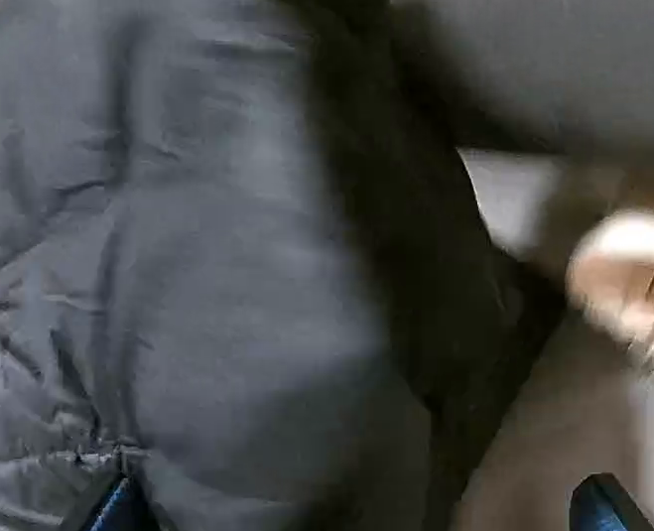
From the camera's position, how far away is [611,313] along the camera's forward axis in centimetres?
16.2

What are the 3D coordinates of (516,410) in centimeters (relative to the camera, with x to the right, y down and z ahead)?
(6.0, 4.6, 18.4)

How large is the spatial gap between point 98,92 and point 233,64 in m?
0.030

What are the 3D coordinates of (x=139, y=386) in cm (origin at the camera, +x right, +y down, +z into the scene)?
(-3.0, 1.9, 9.3)

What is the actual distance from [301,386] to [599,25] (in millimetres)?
95

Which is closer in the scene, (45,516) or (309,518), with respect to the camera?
(309,518)

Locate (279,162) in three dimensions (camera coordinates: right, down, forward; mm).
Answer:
(-7, -14, 85)

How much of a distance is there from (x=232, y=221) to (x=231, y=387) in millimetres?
24

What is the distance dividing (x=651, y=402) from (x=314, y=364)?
13.3cm

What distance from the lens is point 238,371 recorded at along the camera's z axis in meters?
0.083

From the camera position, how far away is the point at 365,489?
87mm

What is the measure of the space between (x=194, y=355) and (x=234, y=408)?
0.034ft

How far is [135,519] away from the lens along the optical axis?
99mm

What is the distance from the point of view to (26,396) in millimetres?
110

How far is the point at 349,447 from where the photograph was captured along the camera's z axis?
8.3 centimetres

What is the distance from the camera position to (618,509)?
88 mm

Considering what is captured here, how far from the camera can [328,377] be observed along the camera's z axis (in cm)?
8.0

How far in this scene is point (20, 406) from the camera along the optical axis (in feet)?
0.363

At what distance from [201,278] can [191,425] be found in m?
0.022

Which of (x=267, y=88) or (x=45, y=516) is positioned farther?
(x=45, y=516)
